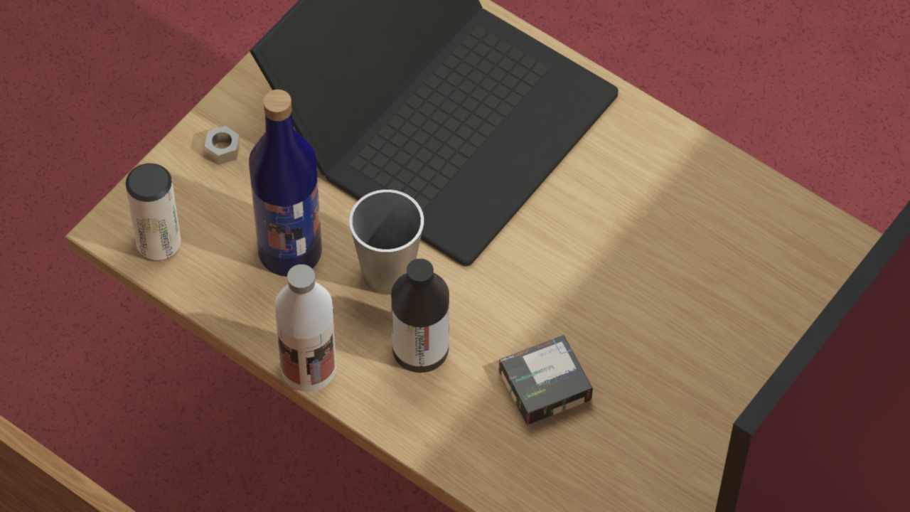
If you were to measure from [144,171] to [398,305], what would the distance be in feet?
1.115

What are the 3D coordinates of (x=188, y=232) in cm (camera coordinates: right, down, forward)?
(-31.8, -2.8, 306.1)

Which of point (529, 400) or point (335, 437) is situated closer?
point (529, 400)

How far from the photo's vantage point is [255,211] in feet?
9.674

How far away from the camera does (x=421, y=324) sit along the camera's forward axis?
2869 millimetres

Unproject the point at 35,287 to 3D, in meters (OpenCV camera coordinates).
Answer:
(-0.615, 0.046, 3.763)

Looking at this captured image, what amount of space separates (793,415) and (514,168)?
76.6 cm

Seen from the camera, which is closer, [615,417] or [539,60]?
[615,417]

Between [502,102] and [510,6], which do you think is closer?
[502,102]

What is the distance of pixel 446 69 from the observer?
3.177m

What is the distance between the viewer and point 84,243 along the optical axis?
305.1 centimetres

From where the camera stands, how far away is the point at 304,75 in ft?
9.978

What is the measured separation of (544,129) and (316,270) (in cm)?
33.6

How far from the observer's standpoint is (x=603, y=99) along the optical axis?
3.156 m

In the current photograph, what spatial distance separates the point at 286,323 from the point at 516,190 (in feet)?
1.288

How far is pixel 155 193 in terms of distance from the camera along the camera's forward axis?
2930 millimetres

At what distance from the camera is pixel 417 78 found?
10.402 ft
